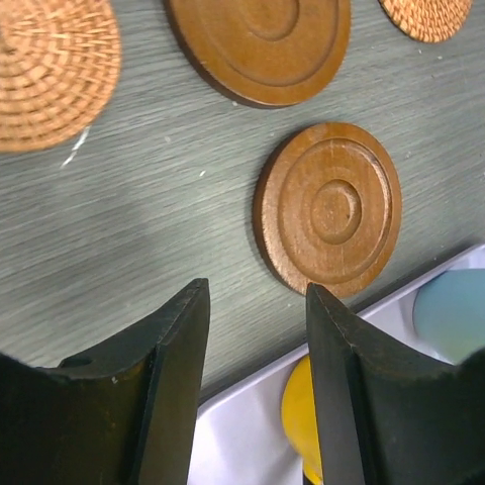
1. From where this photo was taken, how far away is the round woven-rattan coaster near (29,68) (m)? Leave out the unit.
0.162
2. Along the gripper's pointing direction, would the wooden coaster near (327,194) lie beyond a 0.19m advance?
No
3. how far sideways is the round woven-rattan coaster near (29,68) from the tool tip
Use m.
0.094 left
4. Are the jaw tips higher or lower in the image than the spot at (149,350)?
Higher
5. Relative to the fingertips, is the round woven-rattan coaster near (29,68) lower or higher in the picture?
Higher
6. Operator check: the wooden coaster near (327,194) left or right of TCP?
right
